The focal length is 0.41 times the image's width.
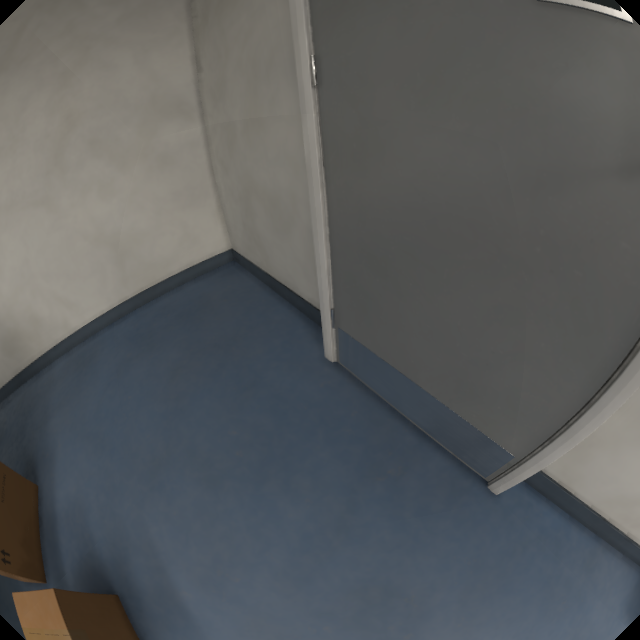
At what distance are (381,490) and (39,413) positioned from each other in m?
1.951

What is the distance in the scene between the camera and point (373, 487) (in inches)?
27.73

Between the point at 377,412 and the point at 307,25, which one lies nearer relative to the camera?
the point at 307,25

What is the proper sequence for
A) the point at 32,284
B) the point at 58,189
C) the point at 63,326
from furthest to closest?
the point at 63,326, the point at 32,284, the point at 58,189

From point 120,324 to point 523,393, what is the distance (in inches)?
83.24

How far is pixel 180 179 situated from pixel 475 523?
2.267 m

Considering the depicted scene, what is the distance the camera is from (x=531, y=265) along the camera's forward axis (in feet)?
1.093

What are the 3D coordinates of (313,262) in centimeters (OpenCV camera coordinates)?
(-2.7, -24.2, 108.5)

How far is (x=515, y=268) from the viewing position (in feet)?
1.186

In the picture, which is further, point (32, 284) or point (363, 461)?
point (32, 284)

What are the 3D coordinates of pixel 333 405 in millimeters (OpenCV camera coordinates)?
(51, 324, 958)

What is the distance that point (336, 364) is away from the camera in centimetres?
110.9

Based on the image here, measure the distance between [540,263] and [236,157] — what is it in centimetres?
140.3

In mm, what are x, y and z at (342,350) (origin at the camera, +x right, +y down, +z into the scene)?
(88, 120, 1021)

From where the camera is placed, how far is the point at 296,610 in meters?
0.405

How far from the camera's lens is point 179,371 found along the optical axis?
1.131m

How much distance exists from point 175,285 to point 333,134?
5.382ft

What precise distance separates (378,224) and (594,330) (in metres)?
0.509

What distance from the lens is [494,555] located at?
43.9 cm

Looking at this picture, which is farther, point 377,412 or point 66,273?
point 66,273

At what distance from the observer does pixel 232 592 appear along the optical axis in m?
0.440

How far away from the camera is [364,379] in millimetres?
989

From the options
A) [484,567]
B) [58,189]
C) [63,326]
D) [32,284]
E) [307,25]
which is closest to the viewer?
[307,25]
